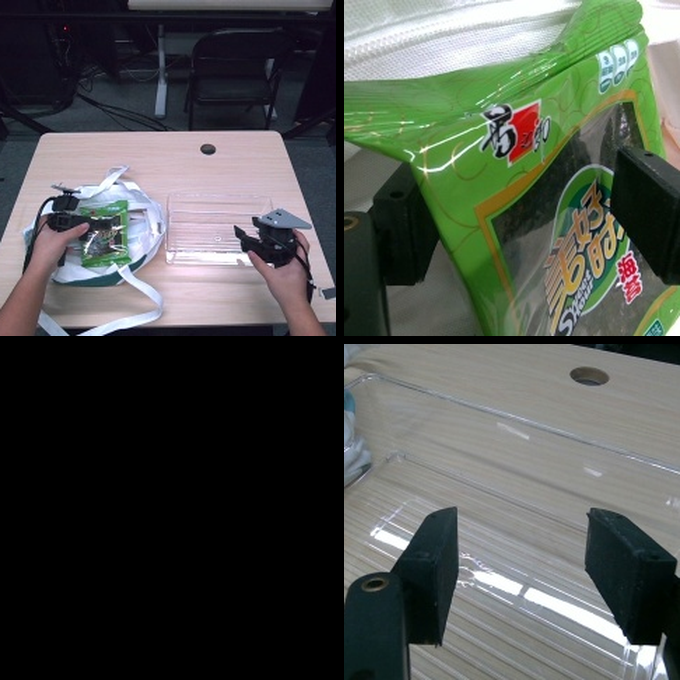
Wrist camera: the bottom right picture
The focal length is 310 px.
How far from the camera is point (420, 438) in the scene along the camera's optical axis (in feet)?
0.988

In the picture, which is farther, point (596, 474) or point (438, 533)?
point (596, 474)

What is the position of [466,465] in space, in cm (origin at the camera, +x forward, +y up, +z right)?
(27.9, 4.3, -4.2)

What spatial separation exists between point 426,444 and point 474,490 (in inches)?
3.18

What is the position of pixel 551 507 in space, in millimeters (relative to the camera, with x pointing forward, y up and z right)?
(252, 4, 32)

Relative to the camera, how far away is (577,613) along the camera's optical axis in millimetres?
196

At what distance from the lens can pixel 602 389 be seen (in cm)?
37.2

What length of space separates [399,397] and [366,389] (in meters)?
0.047

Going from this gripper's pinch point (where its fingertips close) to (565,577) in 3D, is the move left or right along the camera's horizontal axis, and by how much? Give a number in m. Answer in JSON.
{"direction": "right", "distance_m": 0.034}

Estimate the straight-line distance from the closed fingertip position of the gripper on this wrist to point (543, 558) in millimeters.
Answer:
112

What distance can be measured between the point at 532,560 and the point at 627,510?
94 mm

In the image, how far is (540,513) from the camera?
0.246 m

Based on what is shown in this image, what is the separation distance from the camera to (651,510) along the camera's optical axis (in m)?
0.254

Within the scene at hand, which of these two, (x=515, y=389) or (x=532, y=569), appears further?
(x=515, y=389)

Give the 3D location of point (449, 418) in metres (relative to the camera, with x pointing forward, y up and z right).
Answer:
(0.324, 0.100, -0.067)

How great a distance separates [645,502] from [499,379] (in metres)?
0.236

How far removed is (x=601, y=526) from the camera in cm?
9.3

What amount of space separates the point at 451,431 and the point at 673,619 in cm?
28.0

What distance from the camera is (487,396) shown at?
0.354m

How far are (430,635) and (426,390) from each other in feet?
1.113

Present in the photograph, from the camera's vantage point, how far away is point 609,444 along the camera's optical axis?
12.05 inches

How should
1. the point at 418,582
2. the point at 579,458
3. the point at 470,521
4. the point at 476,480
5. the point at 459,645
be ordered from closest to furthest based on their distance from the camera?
1. the point at 418,582
2. the point at 459,645
3. the point at 470,521
4. the point at 476,480
5. the point at 579,458

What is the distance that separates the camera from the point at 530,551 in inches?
8.80

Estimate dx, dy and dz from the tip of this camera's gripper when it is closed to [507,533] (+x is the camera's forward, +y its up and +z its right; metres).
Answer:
(0.120, -0.010, -0.007)

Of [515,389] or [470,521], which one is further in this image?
[515,389]

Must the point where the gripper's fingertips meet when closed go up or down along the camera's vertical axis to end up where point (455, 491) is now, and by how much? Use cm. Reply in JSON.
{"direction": "up", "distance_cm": 2.4}

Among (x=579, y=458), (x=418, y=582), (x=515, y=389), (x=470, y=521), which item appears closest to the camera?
(x=418, y=582)
